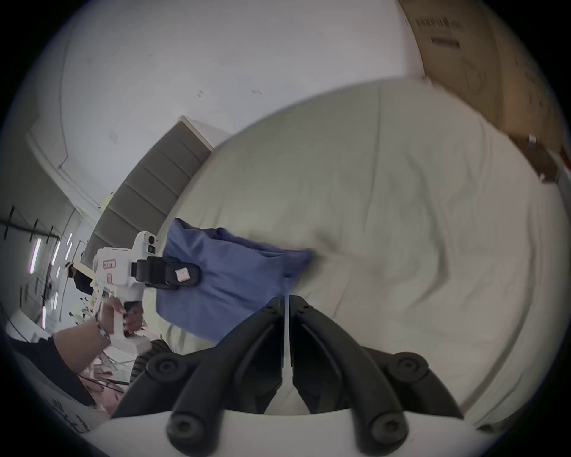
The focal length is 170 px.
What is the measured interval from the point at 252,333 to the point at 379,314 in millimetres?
163

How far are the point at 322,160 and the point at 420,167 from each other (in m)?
0.209

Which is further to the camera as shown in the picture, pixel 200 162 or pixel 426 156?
pixel 200 162

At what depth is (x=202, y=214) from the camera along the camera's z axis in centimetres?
52.9

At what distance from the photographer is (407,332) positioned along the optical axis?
0.131 metres

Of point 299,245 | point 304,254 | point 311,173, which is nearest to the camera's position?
point 304,254

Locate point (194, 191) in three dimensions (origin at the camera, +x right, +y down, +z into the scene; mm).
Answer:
(-452, -186, 751)

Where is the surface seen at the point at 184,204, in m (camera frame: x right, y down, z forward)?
(-0.493, -0.119, 0.729)

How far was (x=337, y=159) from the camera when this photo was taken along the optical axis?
33.1 centimetres

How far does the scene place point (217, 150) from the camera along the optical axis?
104.1 cm

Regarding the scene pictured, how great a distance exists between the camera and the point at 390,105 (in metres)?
0.353

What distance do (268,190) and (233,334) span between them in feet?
1.175

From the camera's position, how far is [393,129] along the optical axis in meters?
0.297

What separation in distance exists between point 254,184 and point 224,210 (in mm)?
109

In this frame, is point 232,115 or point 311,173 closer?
point 311,173

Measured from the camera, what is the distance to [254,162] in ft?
1.732

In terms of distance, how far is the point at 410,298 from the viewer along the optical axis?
149 mm

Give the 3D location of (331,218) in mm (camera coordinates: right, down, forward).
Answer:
(74, -17, 264)

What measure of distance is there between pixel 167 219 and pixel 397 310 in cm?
102.6

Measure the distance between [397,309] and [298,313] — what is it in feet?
0.483

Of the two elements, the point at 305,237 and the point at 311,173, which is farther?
the point at 311,173

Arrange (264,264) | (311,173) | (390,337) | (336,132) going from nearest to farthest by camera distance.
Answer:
(390,337)
(264,264)
(311,173)
(336,132)

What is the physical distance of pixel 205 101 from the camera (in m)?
0.826
